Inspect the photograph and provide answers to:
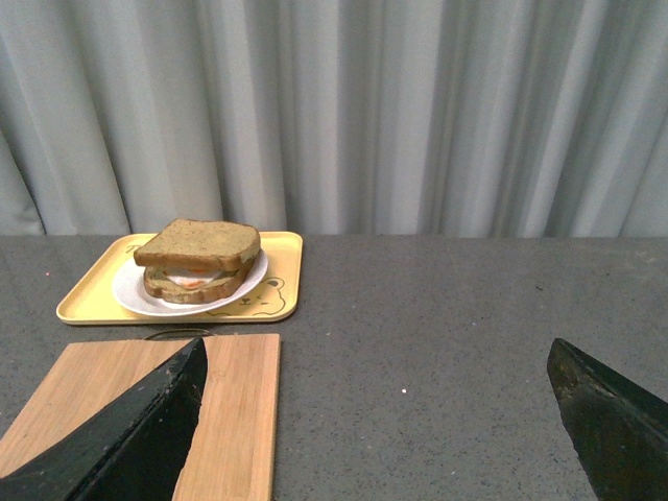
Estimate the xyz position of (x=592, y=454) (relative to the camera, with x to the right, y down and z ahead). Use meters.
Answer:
(0.053, 0.041, 0.084)

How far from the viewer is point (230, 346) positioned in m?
0.467

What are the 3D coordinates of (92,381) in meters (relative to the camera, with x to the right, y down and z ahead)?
(-0.250, 0.130, 0.426)

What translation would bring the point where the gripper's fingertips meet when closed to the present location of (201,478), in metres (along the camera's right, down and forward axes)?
(-0.116, 0.160, 0.236)

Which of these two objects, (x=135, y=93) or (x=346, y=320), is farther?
(x=135, y=93)

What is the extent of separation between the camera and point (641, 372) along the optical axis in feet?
1.471

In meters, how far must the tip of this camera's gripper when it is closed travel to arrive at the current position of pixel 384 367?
0.371

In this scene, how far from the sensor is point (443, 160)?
695mm

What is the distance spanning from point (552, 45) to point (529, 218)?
0.269m

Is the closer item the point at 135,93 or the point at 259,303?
the point at 259,303

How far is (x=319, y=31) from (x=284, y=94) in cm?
10.8

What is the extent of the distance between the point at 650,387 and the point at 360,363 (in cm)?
30.3

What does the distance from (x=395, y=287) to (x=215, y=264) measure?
9.72 inches

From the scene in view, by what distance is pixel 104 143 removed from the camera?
666mm

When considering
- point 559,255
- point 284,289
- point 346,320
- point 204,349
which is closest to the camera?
point 204,349

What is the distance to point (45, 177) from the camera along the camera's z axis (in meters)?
0.682

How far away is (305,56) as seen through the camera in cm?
61.6

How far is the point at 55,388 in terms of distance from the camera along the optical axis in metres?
0.418

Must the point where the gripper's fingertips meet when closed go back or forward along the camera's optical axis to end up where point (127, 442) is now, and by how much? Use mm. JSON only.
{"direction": "back", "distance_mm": 32}

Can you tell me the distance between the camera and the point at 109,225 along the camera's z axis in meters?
0.729

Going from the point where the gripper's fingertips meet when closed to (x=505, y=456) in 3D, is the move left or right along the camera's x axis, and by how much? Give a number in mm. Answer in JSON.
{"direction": "right", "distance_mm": 143}

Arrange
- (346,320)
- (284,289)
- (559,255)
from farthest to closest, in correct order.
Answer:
(559,255) > (284,289) > (346,320)

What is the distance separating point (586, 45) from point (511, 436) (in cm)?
52.9

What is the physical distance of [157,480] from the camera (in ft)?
0.256

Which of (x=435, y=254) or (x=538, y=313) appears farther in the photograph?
(x=435, y=254)

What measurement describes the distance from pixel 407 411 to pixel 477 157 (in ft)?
1.459

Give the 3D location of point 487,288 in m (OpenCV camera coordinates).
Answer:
(0.216, 0.047, 0.585)
